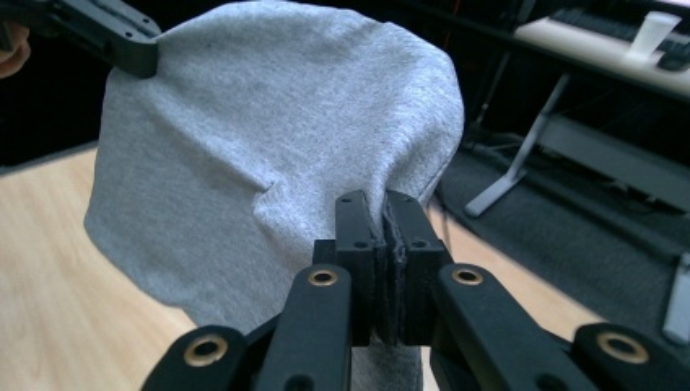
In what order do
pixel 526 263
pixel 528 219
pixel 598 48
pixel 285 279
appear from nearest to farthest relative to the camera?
pixel 285 279
pixel 598 48
pixel 526 263
pixel 528 219

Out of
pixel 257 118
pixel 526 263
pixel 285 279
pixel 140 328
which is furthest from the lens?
pixel 526 263

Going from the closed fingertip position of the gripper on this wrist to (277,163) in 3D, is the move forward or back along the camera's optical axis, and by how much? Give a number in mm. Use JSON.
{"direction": "forward", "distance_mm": 57}

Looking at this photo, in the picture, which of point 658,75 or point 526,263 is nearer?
point 658,75

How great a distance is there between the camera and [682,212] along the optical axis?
166.7 cm

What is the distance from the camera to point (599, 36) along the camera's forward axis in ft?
3.555

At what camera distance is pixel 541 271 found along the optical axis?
1.336m

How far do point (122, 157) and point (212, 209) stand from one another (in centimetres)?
6.2

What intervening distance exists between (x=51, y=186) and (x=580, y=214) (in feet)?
6.131

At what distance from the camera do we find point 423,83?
147 millimetres

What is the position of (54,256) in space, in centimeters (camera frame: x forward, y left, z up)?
(40.2, 33.2, -7.0)

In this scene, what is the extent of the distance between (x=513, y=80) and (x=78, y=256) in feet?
6.453

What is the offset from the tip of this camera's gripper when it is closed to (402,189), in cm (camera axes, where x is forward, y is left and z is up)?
(1.9, -1.3, 0.9)

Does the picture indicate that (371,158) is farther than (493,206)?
No

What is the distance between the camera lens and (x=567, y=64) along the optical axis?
0.903 meters

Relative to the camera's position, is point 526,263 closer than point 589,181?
Yes

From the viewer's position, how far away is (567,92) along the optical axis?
1.484 meters

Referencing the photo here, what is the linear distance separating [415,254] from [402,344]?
2.2cm

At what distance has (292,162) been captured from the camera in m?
0.167

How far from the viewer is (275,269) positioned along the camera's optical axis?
16.2 centimetres

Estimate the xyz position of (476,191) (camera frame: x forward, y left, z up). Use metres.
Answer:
(1.643, -0.612, 0.017)

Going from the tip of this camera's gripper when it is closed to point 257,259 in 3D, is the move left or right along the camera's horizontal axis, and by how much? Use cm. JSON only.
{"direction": "left", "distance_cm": 5.0}

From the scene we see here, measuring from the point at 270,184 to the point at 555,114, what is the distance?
162.3 centimetres

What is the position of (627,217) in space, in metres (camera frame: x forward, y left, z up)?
(1.635, -1.319, -0.104)

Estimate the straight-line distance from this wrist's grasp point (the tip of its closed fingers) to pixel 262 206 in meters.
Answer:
0.068

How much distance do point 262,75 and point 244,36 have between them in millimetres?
20

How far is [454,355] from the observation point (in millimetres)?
70
